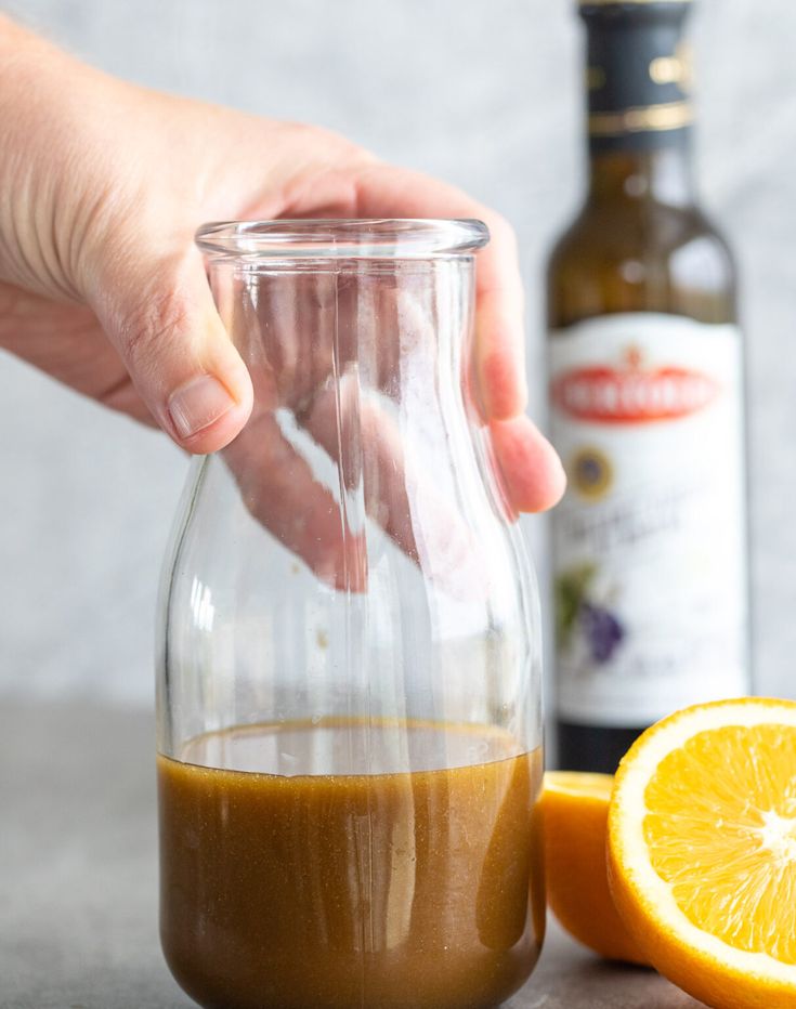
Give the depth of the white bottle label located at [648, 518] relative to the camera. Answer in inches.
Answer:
The camera is 28.8 inches from the white bottle label located at [648, 518].
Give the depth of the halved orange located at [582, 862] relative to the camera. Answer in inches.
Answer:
The camera is 21.6 inches from the halved orange located at [582, 862].
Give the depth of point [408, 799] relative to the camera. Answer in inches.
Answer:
The camera is 19.4 inches from point [408, 799].
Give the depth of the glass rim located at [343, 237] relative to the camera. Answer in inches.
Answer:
The camera is 19.6 inches from the glass rim located at [343, 237].
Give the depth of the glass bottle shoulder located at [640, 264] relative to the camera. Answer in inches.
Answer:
The camera is 29.0 inches from the glass bottle shoulder located at [640, 264].
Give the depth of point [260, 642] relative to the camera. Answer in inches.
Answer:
The camera is 20.1 inches from point [260, 642].
